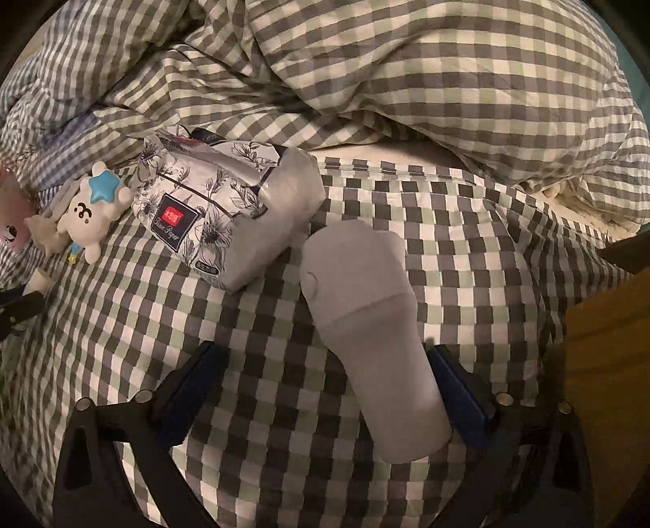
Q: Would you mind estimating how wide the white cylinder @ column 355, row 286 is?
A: Somewhere near 3.2 cm.
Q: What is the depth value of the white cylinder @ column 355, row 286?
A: 8.7 cm from the camera.
